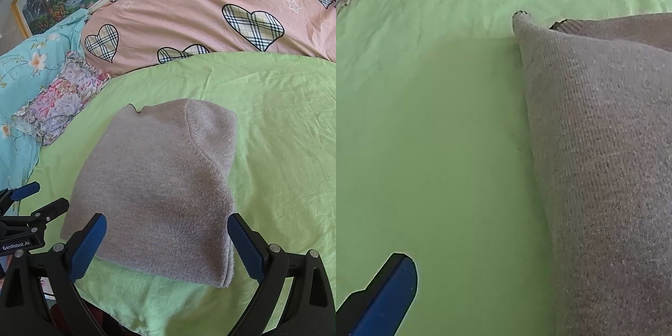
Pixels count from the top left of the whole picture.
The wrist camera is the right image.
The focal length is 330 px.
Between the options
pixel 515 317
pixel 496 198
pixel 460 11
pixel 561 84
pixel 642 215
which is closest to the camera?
pixel 642 215

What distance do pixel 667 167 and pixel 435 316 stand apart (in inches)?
6.01

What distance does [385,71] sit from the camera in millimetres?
345

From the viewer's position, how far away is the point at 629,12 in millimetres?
337

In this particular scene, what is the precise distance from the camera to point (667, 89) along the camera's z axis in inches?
7.02

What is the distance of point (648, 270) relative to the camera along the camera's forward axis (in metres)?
0.132

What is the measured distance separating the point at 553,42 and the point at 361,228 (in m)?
0.194

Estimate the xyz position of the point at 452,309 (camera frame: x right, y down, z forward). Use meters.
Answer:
(-0.032, 0.082, 0.180)

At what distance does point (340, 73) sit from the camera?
14.47 inches

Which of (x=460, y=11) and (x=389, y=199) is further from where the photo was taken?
(x=460, y=11)

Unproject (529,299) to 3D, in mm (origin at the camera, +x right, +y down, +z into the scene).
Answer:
(13, 73, 174)

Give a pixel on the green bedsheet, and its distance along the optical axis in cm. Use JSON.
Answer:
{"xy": [390, 169], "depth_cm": 25.8}

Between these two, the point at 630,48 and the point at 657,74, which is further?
the point at 630,48

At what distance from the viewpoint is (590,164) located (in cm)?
15.7

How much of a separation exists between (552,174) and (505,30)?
0.758 ft

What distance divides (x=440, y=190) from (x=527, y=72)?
0.107m

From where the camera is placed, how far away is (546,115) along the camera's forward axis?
7.67 inches

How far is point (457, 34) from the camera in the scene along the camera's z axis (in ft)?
1.162
